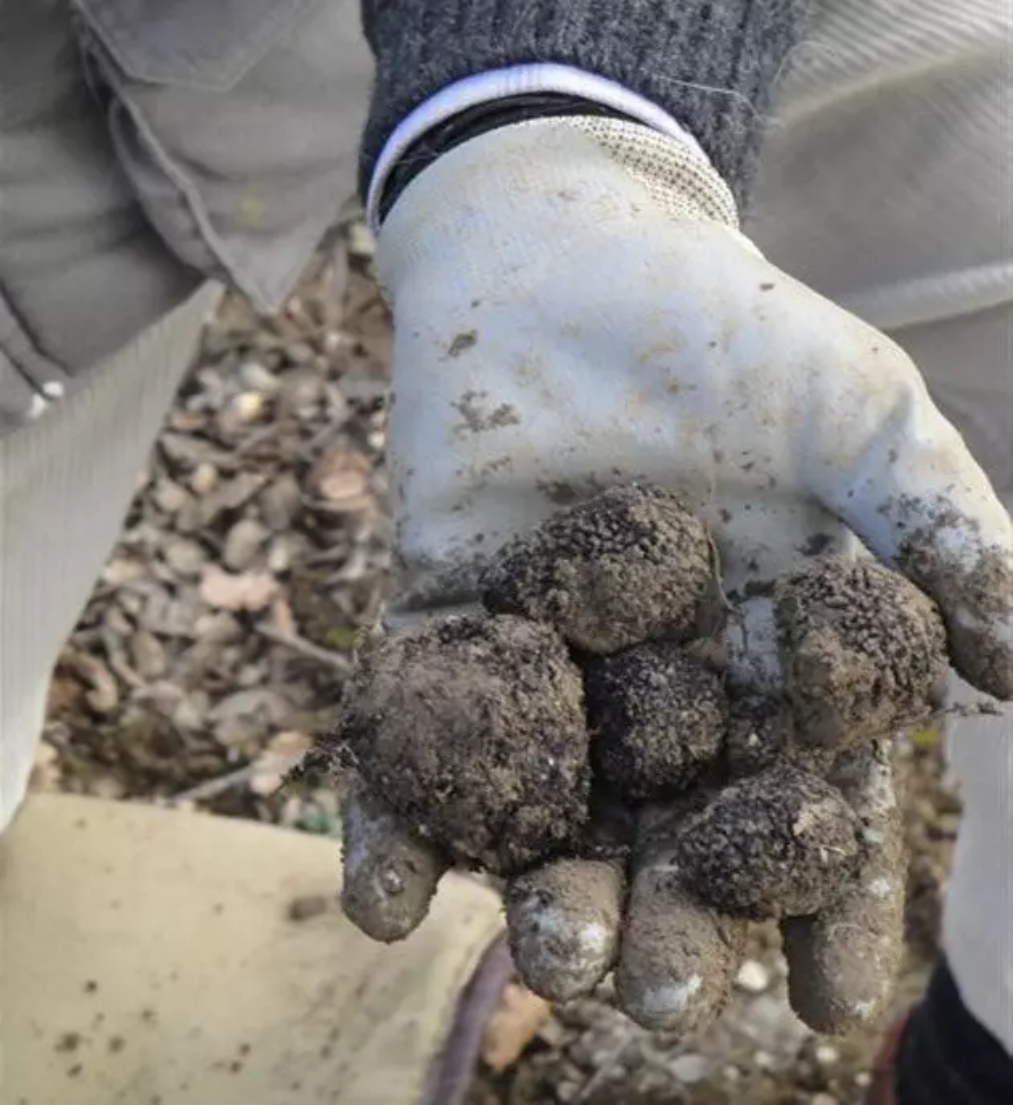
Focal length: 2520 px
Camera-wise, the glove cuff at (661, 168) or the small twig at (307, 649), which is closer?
glove cuff
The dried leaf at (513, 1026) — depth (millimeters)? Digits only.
643
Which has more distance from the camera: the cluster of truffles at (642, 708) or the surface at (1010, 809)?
surface at (1010, 809)
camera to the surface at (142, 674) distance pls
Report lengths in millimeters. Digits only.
736
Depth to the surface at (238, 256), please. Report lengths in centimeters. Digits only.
55.3
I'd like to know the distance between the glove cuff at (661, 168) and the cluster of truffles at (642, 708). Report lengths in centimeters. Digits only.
10.8
